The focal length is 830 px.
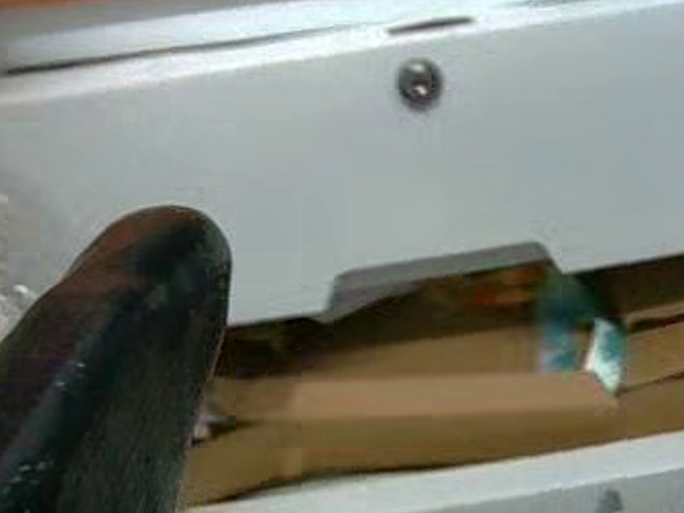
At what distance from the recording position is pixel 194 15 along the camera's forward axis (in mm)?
400

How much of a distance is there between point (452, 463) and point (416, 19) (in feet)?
1.05

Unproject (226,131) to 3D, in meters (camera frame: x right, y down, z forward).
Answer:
(-0.056, -0.061, 0.412)

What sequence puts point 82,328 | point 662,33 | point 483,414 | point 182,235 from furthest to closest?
1. point 483,414
2. point 662,33
3. point 182,235
4. point 82,328

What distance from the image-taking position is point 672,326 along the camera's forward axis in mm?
551

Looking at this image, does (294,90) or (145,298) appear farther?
(294,90)

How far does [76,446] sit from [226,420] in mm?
532

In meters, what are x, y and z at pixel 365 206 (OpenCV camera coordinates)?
(0.013, -0.026, 0.435)

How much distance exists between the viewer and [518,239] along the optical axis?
44.4cm

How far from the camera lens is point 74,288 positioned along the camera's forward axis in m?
0.08

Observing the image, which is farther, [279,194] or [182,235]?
[279,194]

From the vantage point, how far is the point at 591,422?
1.786 ft

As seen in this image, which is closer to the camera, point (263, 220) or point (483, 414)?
point (263, 220)

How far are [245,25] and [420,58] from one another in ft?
0.29

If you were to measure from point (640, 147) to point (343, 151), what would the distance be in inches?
5.99

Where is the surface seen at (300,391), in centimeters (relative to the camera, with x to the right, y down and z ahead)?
(-2.7, 9.3, 57.7)

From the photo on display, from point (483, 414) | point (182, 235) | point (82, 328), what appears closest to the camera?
point (82, 328)

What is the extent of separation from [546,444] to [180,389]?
507 mm

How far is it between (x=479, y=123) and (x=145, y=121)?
0.531 feet

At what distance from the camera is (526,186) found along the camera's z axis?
0.42 m

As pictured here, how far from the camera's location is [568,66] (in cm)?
38.2

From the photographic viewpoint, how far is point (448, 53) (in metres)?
0.38

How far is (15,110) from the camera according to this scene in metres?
0.41
